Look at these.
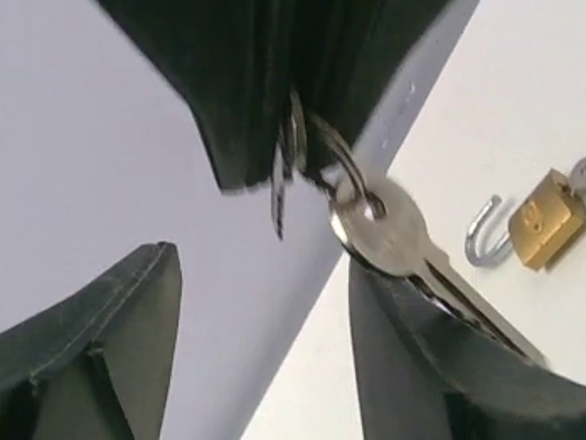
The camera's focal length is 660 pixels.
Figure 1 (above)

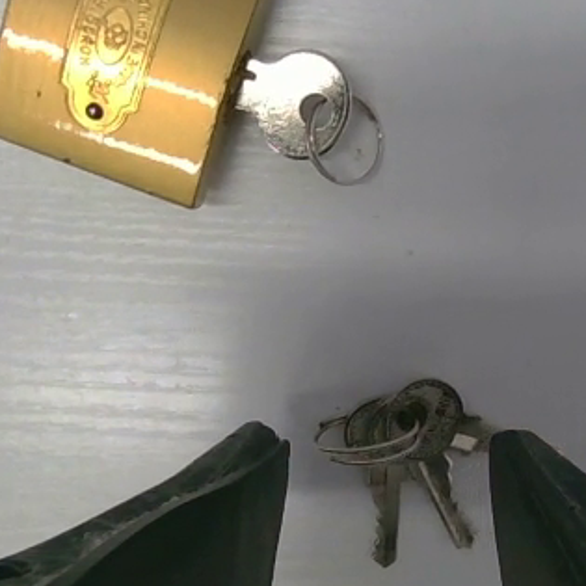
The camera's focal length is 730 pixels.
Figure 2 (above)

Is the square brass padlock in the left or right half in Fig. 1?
right
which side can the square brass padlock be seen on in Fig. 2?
left
